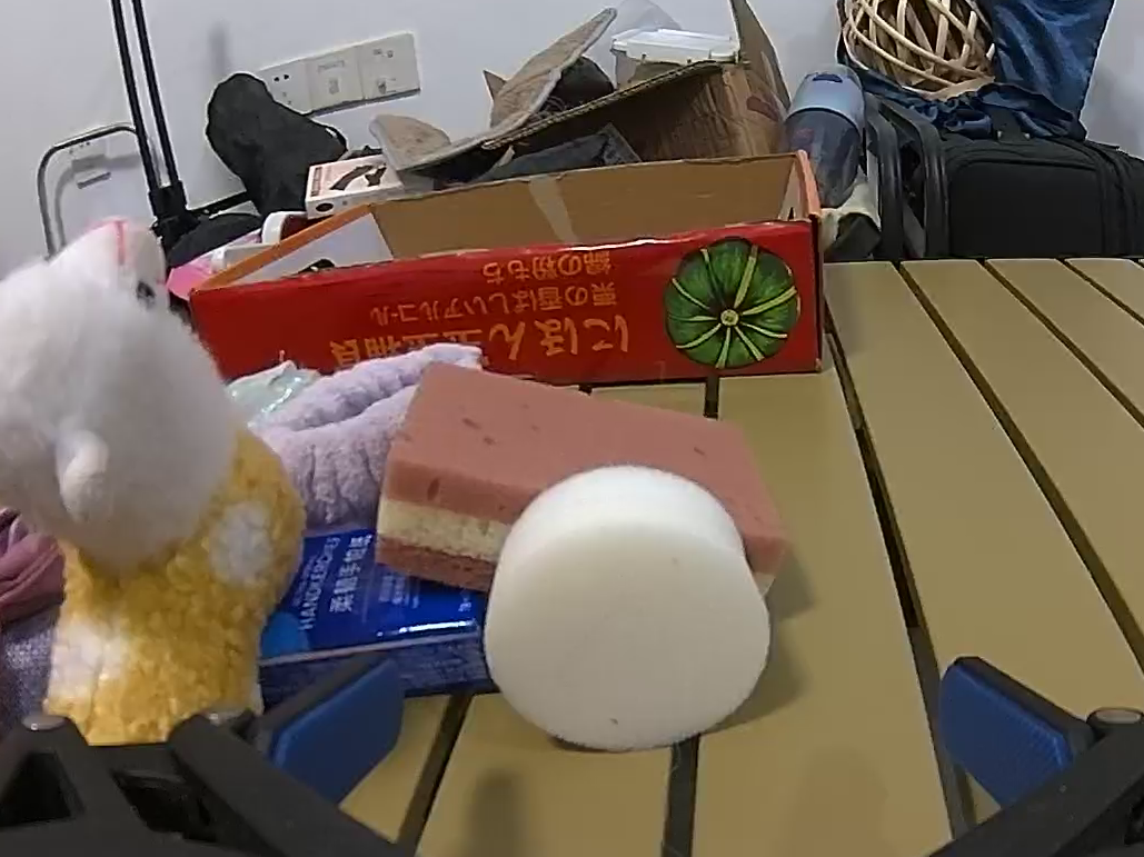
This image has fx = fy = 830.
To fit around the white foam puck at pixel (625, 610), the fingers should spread 5.9 centimetres.
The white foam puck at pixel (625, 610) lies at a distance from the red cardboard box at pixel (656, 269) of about 21.5 centimetres.
